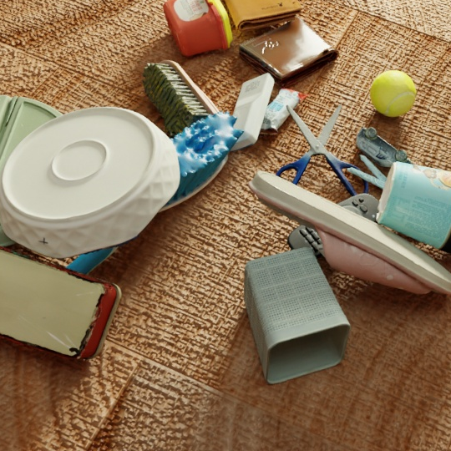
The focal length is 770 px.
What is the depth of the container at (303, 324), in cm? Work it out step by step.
Endpoints: (279, 253), (313, 372)
Physical span ≈ 13.4 cm
Span in the image = √((313 - 279)² + (372 - 253)²) = 124 px
Depth = focal length × physical span / span in the image = 770 × 13.4 / 124 = 83.2 cm
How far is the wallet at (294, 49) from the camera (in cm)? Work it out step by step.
Endpoints: (239, 45), (337, 55)
Physical span ≈ 14.7 cm
Span in the image = √((337 - 239)² + (55 - 45)²) = 99 px
Depth = focal length × physical span / span in the image = 770 × 14.7 / 99 = 114.3 cm
